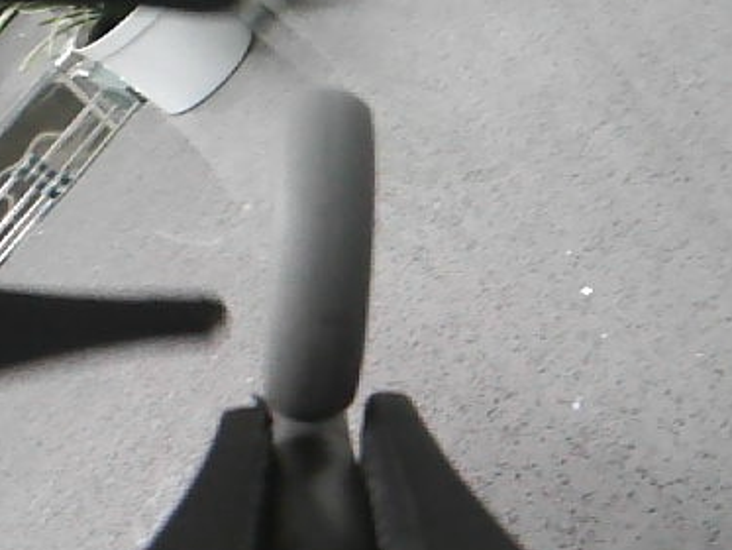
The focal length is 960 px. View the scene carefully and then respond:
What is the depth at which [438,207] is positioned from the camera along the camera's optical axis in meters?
0.65

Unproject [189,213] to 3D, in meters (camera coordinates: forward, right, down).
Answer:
(0.908, -0.169, -0.059)

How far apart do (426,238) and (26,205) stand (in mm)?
788

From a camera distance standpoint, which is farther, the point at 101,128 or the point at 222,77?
the point at 101,128

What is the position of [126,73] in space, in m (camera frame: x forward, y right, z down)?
(1.060, -0.270, -0.226)

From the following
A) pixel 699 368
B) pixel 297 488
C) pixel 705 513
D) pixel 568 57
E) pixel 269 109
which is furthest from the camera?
pixel 269 109

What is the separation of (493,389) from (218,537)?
0.44 m

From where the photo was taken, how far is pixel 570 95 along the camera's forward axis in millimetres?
635

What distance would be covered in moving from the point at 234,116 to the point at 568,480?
2.116 ft

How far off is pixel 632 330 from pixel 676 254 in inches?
1.86

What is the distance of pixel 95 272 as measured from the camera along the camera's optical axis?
96.4cm

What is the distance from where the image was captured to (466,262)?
593 millimetres

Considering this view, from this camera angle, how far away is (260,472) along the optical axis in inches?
3.74

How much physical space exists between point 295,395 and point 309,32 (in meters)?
0.95

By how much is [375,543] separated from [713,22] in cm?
57.2

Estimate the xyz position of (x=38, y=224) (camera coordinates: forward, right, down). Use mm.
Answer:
(1167, -404, -61)

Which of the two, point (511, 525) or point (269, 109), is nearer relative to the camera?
point (511, 525)

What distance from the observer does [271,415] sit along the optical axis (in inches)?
4.27

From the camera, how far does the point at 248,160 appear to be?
0.90 meters

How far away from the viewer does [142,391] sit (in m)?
0.75

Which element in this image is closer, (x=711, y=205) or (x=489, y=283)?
(x=711, y=205)

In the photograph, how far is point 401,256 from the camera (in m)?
0.64

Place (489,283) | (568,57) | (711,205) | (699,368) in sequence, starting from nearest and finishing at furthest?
(699,368) → (711,205) → (489,283) → (568,57)
